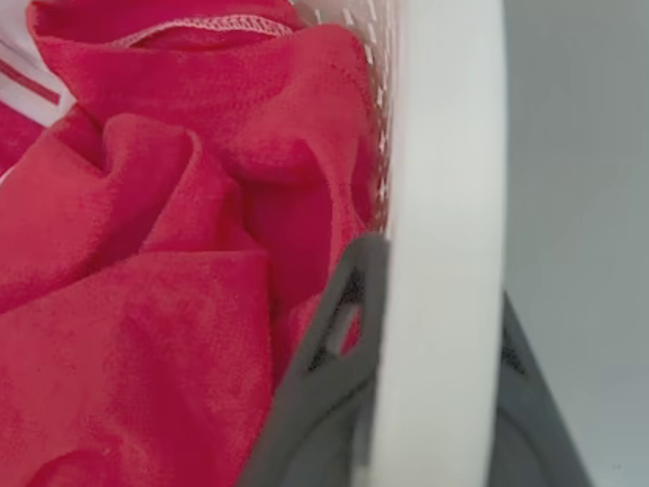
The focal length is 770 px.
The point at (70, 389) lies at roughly 17.3 cm from the camera.
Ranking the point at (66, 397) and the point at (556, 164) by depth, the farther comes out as the point at (556, 164).
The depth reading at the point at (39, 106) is 19.7 cm.
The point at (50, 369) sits 17.5 cm from the camera.
